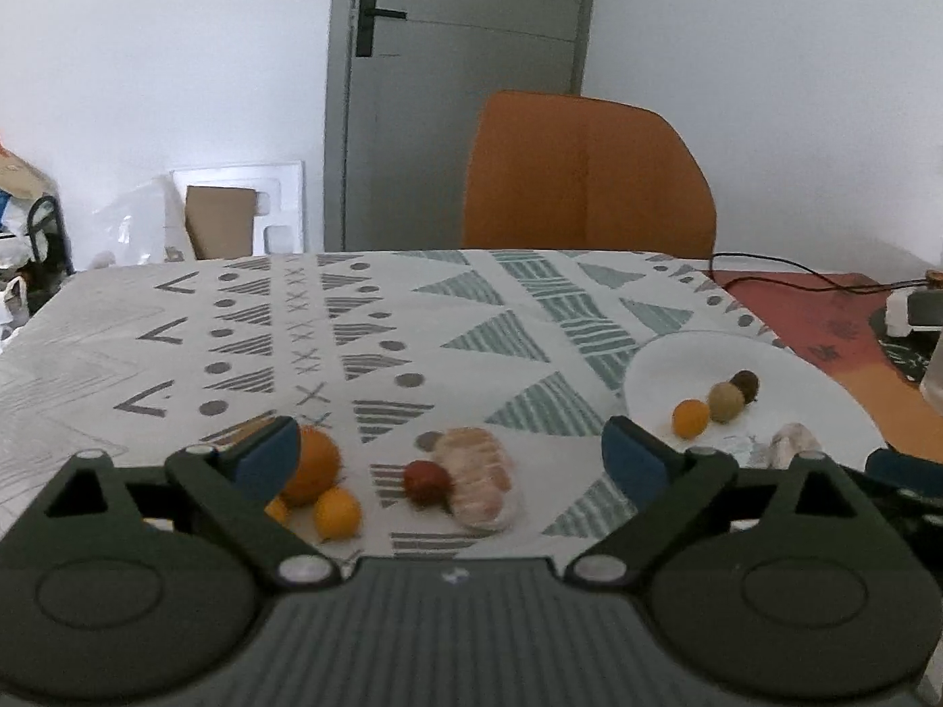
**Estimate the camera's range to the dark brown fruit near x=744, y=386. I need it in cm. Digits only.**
31.7

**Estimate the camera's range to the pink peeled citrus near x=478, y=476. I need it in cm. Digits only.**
24.7

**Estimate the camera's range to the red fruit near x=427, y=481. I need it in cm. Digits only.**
23.8

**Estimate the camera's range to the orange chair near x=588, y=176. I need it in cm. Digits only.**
80.9

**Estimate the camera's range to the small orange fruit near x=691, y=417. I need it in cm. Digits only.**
28.3

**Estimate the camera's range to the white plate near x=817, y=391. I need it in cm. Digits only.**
30.3

